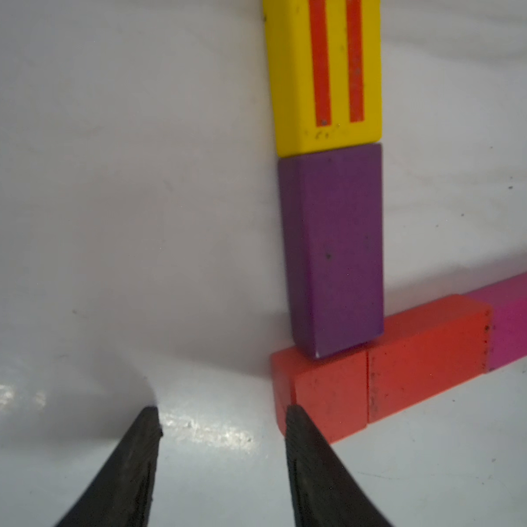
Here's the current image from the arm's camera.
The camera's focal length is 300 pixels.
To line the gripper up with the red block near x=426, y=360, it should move 3 in to the right and 0 in up.
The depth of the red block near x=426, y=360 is 4 in.
